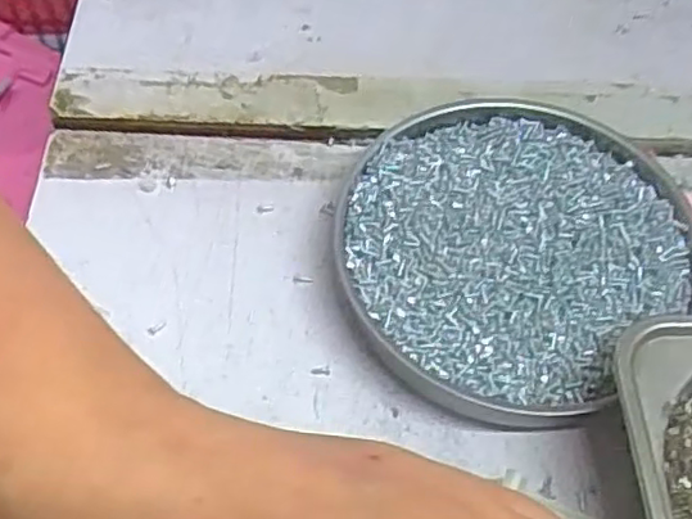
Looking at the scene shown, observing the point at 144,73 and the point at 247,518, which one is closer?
the point at 247,518

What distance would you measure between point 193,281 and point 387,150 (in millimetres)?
92

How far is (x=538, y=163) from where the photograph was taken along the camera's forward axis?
0.330 m

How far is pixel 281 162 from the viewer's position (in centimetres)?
35.3

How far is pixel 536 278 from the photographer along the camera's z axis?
1.006 ft

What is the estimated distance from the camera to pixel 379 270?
0.303 m

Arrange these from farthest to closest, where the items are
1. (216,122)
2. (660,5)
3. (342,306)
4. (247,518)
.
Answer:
(660,5)
(216,122)
(342,306)
(247,518)

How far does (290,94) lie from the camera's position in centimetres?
36.4

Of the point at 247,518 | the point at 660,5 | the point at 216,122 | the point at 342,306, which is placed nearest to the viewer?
the point at 247,518

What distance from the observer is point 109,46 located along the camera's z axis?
0.372 meters

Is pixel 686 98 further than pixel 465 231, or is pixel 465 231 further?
pixel 686 98

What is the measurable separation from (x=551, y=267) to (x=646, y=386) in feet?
0.210

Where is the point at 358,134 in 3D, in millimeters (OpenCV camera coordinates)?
(6, -54, 355)

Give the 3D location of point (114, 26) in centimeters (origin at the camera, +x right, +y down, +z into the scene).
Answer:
(-10.8, -10.8, 37.9)

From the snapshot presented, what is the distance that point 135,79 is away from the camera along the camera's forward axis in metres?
0.363

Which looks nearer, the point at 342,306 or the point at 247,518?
the point at 247,518

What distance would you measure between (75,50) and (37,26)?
38.50 inches

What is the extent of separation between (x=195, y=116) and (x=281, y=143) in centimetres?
3.9

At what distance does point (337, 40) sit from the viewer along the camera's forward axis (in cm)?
38.4

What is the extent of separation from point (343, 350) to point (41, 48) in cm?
111.9

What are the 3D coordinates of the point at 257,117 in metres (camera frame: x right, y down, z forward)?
(-0.039, -0.062, 0.355)

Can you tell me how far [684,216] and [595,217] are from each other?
0.034m

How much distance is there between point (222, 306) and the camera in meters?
0.315
